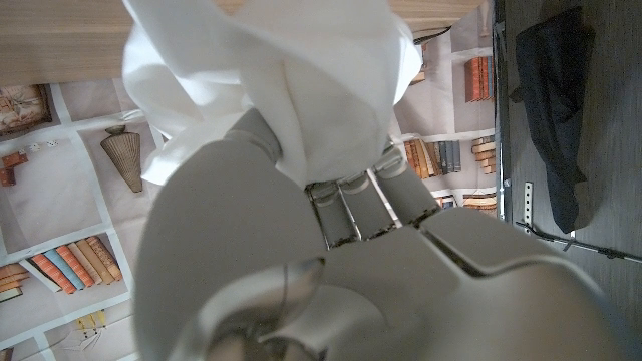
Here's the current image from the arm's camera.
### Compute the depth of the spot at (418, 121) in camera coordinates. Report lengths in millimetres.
That's 664 millimetres.

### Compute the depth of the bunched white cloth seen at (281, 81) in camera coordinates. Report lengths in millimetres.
That's 91 millimetres.

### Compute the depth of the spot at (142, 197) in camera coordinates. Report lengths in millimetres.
That's 515 millimetres.

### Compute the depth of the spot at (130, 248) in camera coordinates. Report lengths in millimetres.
That's 520 millimetres.

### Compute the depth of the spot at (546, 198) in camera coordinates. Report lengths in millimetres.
That's 1428 millimetres.

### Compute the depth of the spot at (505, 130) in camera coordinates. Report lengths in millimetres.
That's 1597 millimetres.

